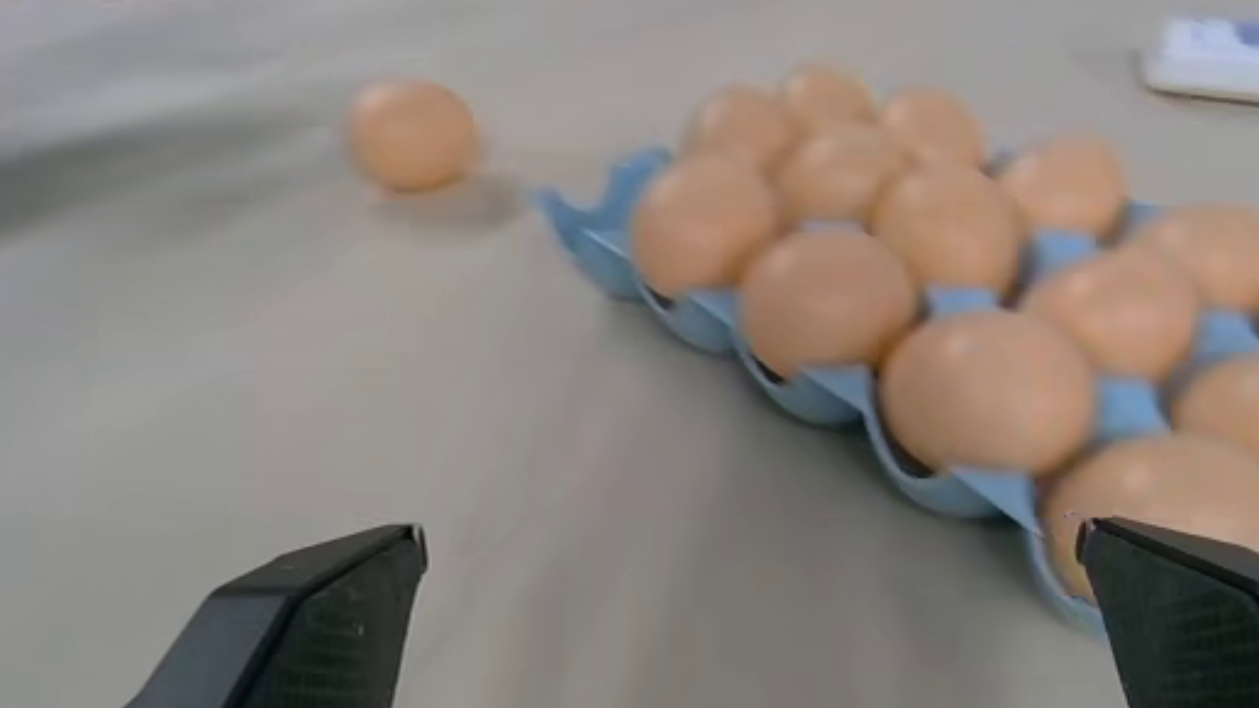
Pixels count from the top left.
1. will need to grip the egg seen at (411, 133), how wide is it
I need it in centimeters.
5 centimeters
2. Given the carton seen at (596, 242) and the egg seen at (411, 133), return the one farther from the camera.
the egg
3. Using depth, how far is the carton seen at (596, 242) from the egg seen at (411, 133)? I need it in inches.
4 inches
